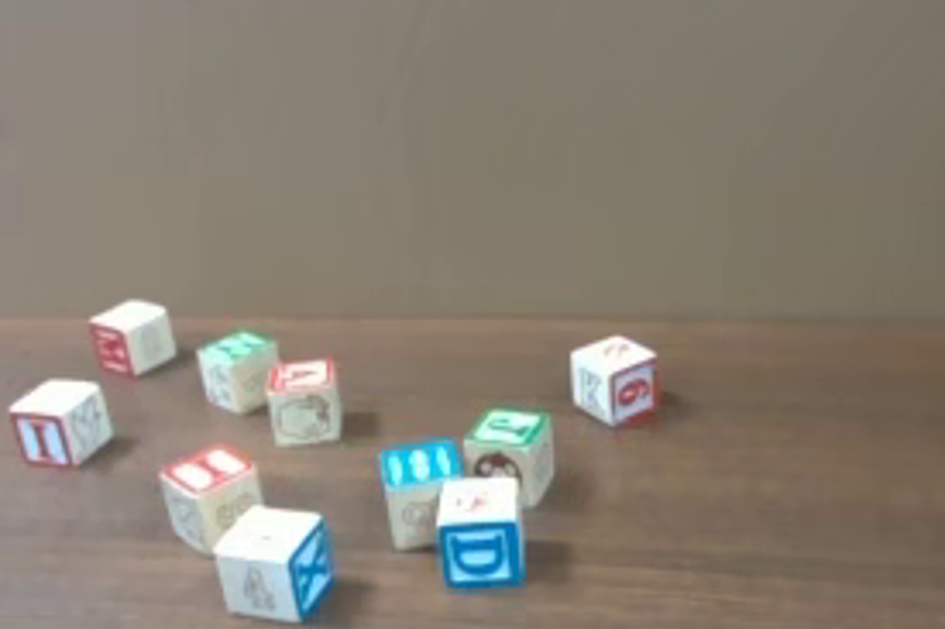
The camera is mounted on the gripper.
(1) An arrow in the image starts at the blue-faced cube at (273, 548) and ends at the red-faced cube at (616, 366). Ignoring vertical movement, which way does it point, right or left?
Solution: Right
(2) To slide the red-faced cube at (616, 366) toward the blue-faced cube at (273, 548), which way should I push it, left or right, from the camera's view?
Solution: Left
